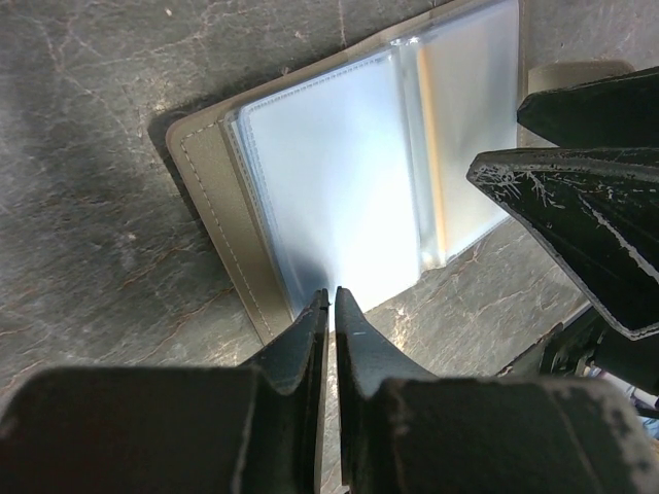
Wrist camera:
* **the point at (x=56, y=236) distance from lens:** 4 inches
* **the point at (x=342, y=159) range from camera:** 5 inches
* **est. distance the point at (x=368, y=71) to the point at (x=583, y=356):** 15 inches
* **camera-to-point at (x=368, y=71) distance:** 5 inches
